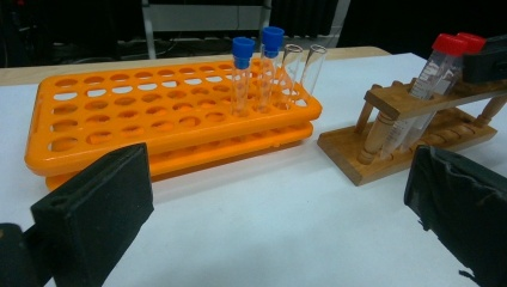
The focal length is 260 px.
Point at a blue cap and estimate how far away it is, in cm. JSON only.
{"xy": [243, 44], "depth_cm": 18.8}
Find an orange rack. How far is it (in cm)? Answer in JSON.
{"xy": [160, 105], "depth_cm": 22.9}
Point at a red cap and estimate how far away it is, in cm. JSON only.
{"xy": [450, 44], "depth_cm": 19.4}
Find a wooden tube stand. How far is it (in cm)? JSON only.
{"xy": [350, 145], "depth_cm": 27.1}
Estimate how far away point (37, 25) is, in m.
1.450
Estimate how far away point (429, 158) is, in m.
0.075
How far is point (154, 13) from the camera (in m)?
1.494
